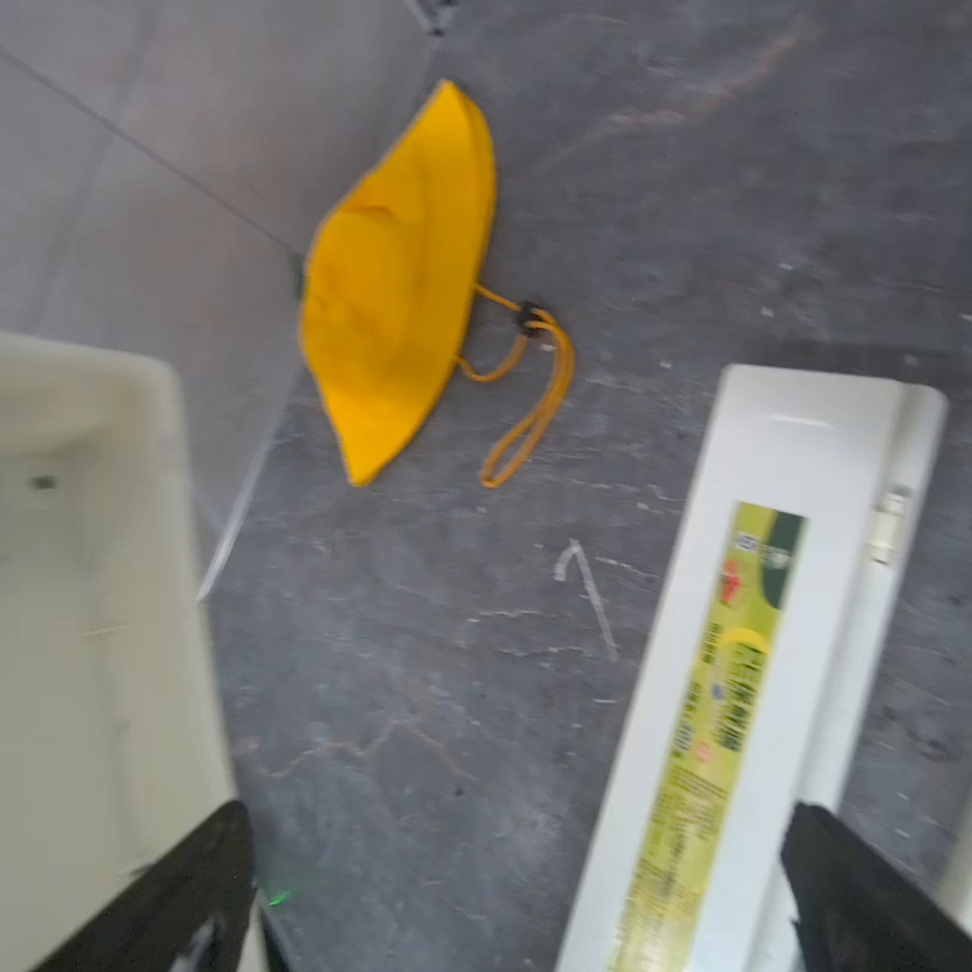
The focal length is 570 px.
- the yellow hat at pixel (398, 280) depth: 43.2 centimeters
